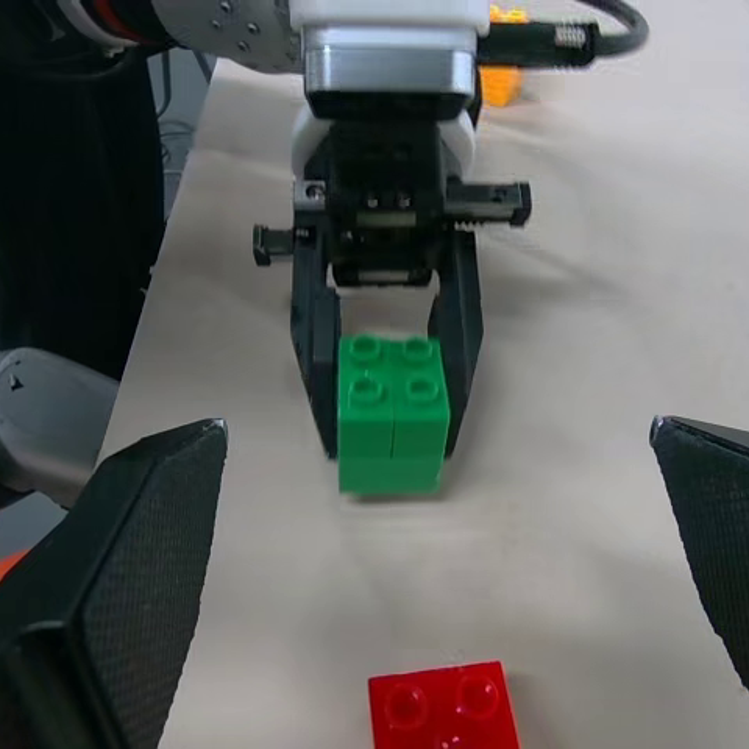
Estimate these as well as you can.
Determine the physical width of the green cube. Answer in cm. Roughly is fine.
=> ~3 centimeters.
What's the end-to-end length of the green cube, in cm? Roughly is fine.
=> ~5 centimeters.
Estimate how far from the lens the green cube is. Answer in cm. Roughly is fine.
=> ~17 centimeters.
